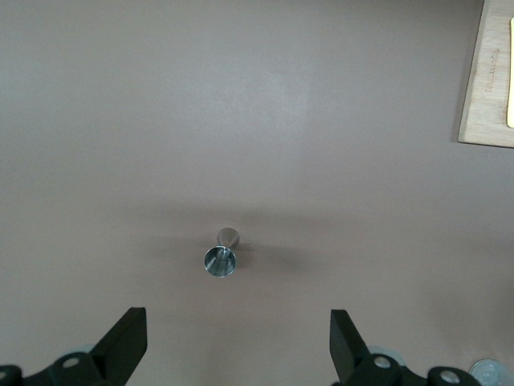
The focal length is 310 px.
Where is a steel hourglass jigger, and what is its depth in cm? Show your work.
Pixel: (220, 257)
Edge pixels: (209, 250), (234, 253)
Apparent size = sqrt((234 - 209)**2 + (253 - 250)**2) = 25 px
Physical size ~ 3.7 cm
Depth = focal length * physical size / apparent size = 310 * 3.7 / 25 = 45.9 cm
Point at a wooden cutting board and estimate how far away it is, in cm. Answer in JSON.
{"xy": [484, 126], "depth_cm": 52.4}
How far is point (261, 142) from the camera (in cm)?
54.3
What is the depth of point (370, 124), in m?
0.539
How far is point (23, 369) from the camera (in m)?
0.604
